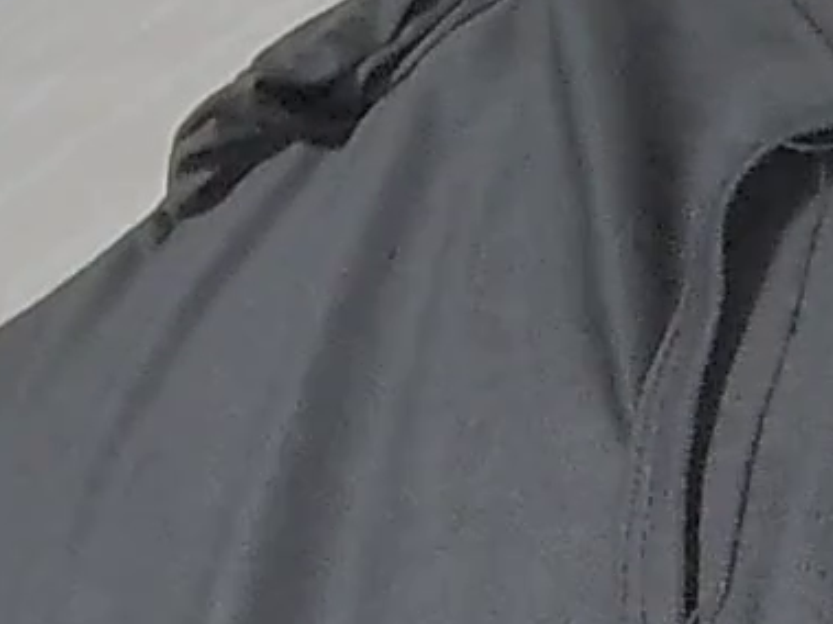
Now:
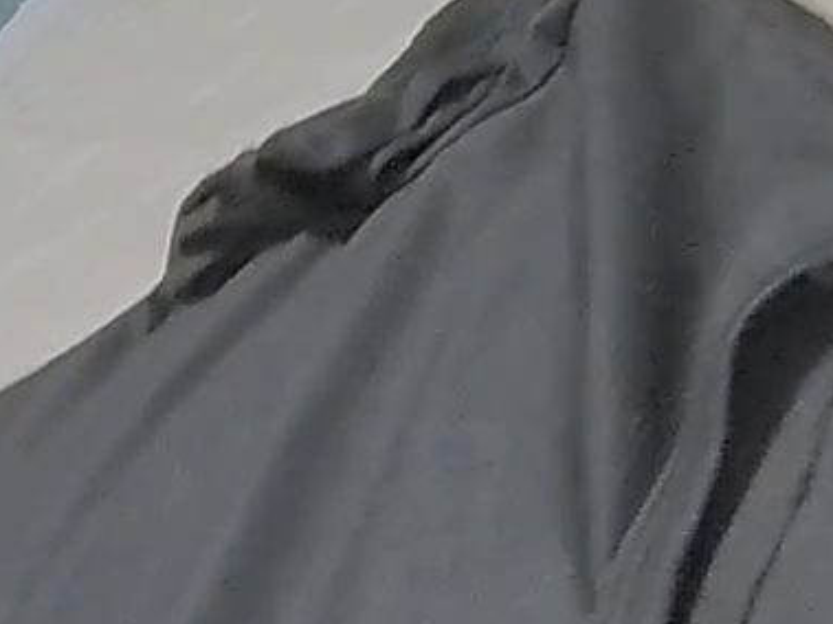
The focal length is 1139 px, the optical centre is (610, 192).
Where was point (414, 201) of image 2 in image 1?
[403, 103]
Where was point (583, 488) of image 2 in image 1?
[605, 338]
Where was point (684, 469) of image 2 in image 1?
[692, 314]
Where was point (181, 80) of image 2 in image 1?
[131, 5]
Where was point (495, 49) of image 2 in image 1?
out of view
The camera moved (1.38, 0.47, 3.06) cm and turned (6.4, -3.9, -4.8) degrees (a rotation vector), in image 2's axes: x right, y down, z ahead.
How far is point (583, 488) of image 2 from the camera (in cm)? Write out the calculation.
In image 1: (605, 338)
Lens distortion: small
With the camera's turn undone = (605, 338) rotated by (-6.4, 3.9, 4.8) degrees = (665, 472)
Shift in x = 665 − 583 = 82 px
Pixels from centre = 665 − 610 = 55 px
Depth = (focal length × move right − pixels from centre × move ahead) ÷ shift = (1139 × 1.38 − 55 × 3.06) ÷ 82 = (1571.82 − 168.3) ÷ 82 = 1403.52 ÷ 82 = 17.1 cm
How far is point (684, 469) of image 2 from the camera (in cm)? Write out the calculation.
In image 1: (692, 314)
Lens distortion: small
With the camera's turn undone = (692, 314) rotated by (-6.4, 3.9, 4.8) degrees = (756, 456)
Shift in x = 756 − 684 = 72 px
Pixels from centre = 756 − 610 = 146 px
Depth = (focal length × move right − pixels from centre × move ahead) ÷ shift = (1139 × 1.38 − 146 × 3.06) ÷ 72 = (1571.82 − 446.76) ÷ 72 = 1125.06 ÷ 72 = 15.6 cm
